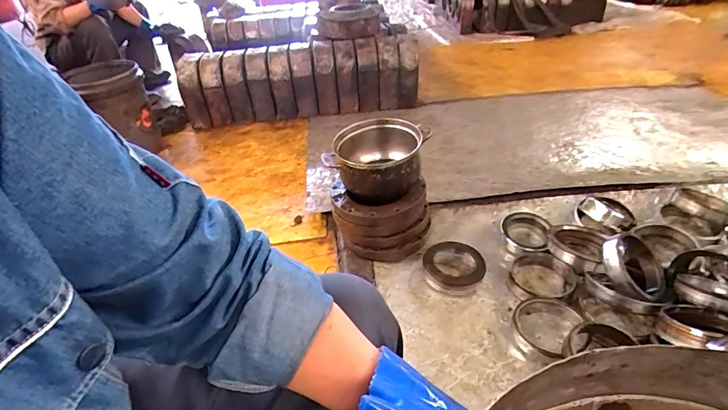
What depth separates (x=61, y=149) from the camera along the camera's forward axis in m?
0.211

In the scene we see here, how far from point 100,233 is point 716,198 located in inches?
50.34

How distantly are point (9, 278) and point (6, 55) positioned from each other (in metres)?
0.103

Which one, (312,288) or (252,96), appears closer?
(312,288)

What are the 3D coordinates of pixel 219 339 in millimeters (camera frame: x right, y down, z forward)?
(-115, 106, 323)

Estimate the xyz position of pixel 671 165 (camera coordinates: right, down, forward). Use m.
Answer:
(0.936, -0.121, 1.241)

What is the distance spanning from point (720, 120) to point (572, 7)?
1.043 meters

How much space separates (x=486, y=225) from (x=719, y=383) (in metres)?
0.670

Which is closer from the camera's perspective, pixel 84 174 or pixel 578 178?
pixel 84 174

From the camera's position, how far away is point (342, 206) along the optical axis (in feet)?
3.320

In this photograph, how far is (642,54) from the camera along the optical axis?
181.5 centimetres

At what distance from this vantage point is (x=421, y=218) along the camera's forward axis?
102.7 cm

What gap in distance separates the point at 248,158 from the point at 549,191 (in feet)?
3.686

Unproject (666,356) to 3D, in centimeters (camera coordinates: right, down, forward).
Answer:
(30.4, 15.3, 41.1)

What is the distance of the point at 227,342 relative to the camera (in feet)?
1.017

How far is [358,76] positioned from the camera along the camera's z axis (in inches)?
73.59

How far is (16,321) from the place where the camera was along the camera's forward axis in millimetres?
188

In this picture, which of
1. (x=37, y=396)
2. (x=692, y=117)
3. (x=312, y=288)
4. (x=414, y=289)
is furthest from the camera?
(x=692, y=117)

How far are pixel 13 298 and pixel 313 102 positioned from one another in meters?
1.798

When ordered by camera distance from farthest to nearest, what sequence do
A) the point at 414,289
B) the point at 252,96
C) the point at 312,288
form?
the point at 252,96 → the point at 414,289 → the point at 312,288

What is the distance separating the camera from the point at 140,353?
32.0 cm

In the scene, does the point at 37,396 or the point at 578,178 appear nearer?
the point at 37,396

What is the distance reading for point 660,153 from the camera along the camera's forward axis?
1255 mm
